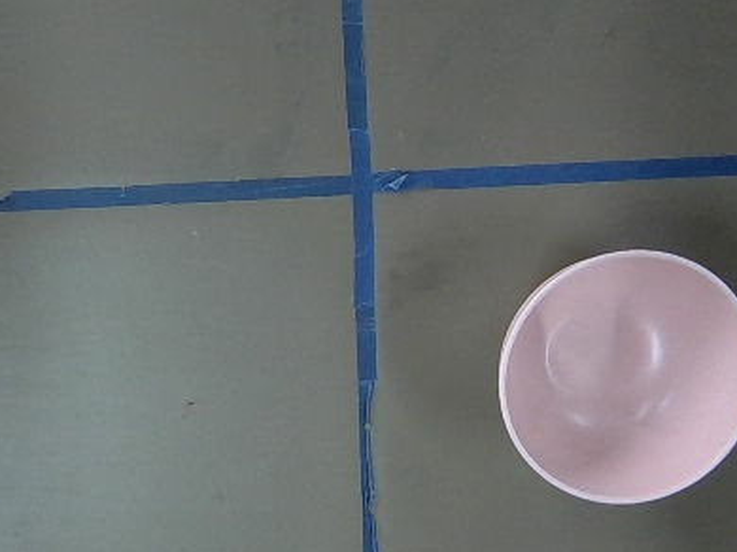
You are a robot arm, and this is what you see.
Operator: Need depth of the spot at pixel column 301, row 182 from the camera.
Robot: 43.5 cm
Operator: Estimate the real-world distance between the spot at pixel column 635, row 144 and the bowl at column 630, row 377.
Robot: 11.7 cm
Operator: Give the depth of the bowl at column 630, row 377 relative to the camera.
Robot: 45.4 cm
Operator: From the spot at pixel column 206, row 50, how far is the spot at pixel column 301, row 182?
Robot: 7.7 cm
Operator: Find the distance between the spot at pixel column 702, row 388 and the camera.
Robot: 43.2 cm
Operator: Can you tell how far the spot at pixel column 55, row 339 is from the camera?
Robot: 43.9 cm
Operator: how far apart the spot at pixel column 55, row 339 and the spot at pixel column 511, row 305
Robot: 23.3 cm
